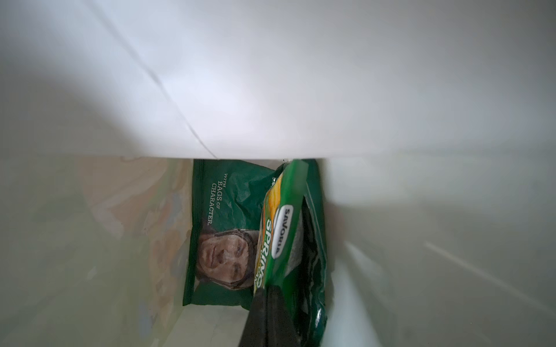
| the point at (x=183, y=261) depth estimate | 22.7 centimeters |
| the yellow-green candy packet located at (x=278, y=228) z-depth | 8.7 centimeters |
| the dark green crisp bag located at (x=229, y=210) camera depth | 23.3 centimeters |
| 3D dist the dark green crisp bag located at (x=229, y=210) to the yellow-green candy packet located at (x=278, y=228) | 15.7 centimeters |
